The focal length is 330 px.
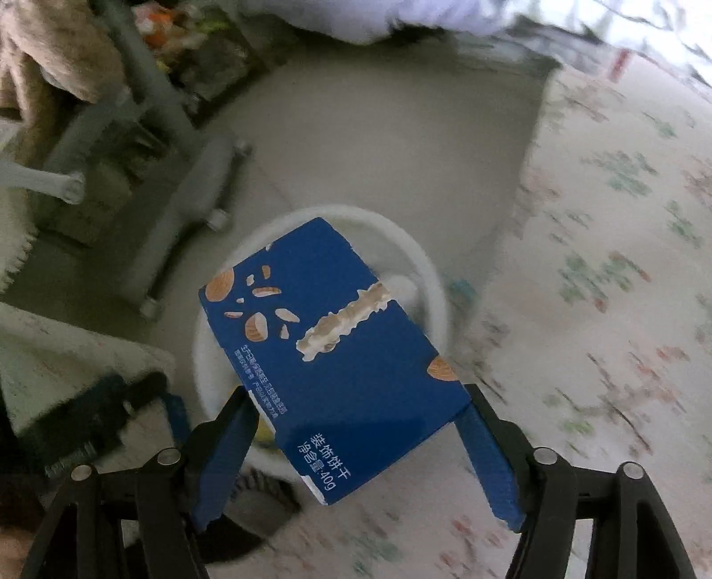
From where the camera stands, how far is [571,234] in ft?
0.491

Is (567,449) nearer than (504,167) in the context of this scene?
Yes

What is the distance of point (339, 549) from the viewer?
0.457 ft

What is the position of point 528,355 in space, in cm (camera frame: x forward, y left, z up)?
(13.9, -7.9, -2.5)

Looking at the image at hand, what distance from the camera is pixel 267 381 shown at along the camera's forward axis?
0.086m

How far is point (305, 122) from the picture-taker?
2.770ft

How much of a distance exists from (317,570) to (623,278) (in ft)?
0.741

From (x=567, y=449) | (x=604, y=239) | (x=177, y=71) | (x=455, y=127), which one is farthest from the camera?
(x=177, y=71)

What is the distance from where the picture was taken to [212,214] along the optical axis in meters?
0.741

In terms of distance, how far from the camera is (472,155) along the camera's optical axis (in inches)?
22.98

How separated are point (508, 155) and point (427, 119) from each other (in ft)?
0.726

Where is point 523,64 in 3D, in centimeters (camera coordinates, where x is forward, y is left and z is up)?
(57.2, -39.7, 56.8)

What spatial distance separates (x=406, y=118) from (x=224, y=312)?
0.754 m

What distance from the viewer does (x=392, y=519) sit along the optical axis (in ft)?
0.433

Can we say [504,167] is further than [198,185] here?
No

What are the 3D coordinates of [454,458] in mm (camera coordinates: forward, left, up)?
(134, -44, -71)

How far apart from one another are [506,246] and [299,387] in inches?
5.92

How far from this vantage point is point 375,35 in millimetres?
667

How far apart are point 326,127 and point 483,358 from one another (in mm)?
821

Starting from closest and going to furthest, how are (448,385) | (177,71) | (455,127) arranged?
(448,385) < (455,127) < (177,71)

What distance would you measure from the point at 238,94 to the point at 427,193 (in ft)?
3.692

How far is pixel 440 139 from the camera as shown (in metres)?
0.630

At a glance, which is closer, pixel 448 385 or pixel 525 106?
pixel 448 385
